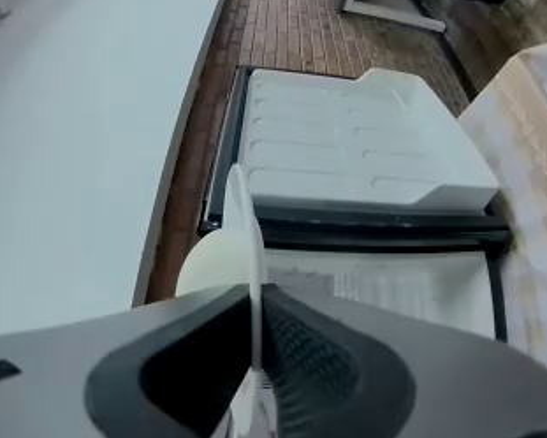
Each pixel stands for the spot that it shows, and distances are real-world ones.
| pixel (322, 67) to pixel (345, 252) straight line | 107 centimetres |
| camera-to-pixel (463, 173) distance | 41 centimetres |
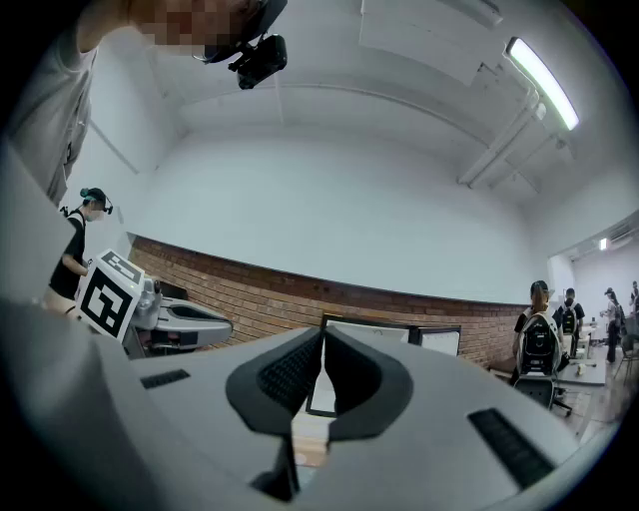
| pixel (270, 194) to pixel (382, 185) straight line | 97 centimetres |
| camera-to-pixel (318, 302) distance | 103 centimetres |
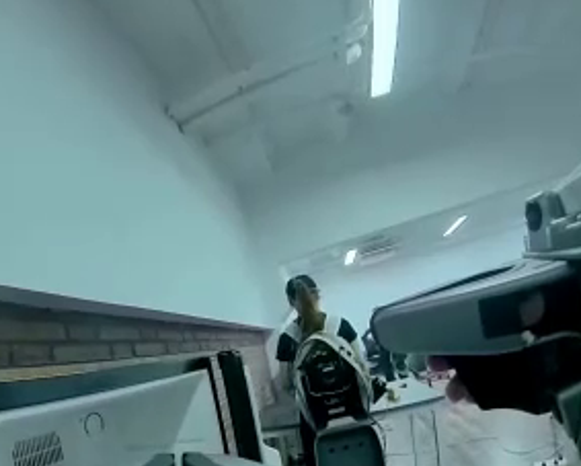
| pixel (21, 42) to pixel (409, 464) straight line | 356 centimetres |
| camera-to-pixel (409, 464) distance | 231 centimetres |
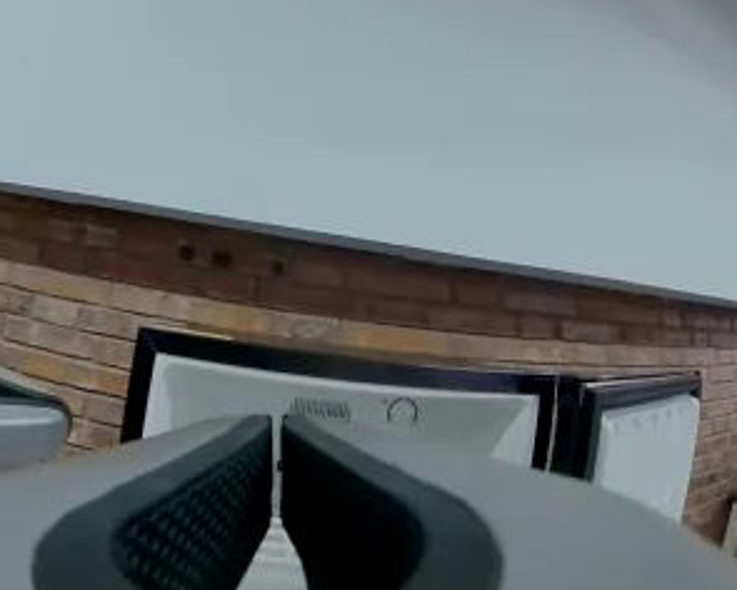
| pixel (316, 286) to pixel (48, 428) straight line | 65 centimetres |
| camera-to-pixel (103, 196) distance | 55 centimetres |
